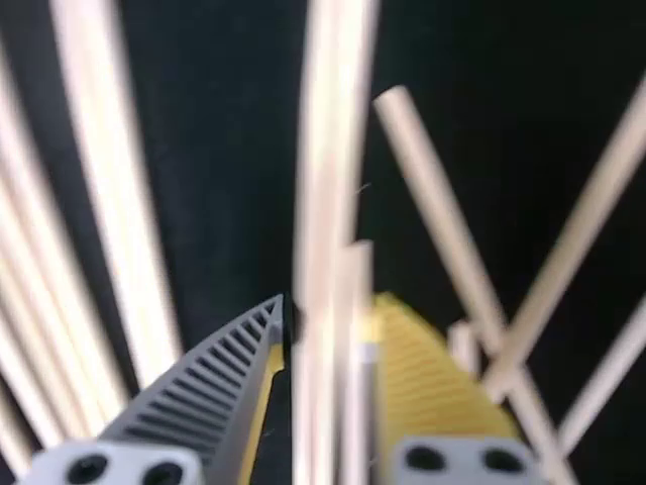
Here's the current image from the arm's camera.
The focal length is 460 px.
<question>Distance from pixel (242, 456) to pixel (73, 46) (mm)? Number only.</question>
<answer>91</answer>
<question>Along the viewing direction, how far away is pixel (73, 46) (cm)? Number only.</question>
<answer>9.7</answer>
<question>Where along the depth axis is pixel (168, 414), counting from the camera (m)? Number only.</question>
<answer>0.087</answer>
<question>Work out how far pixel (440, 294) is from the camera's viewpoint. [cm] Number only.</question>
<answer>12.0</answer>
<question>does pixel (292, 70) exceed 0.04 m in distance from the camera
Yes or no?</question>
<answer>Yes.</answer>
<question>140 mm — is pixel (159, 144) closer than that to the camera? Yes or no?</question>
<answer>Yes.</answer>
